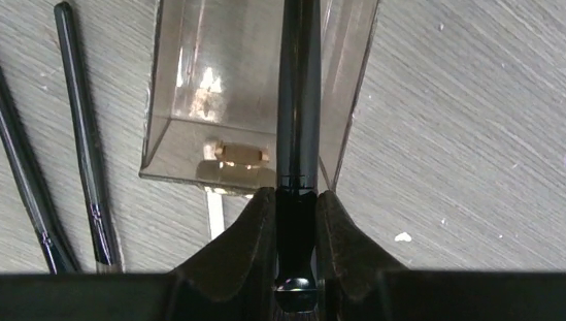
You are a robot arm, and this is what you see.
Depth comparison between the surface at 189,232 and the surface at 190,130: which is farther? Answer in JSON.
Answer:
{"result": "surface at 189,232"}
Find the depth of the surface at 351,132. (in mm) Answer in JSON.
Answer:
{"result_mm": 252}
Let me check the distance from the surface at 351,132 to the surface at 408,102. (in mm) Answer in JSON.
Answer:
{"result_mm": 36}
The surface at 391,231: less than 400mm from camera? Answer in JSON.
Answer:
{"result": true}
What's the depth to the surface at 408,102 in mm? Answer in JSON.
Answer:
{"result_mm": 247}
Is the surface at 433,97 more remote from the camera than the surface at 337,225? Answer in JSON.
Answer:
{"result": true}
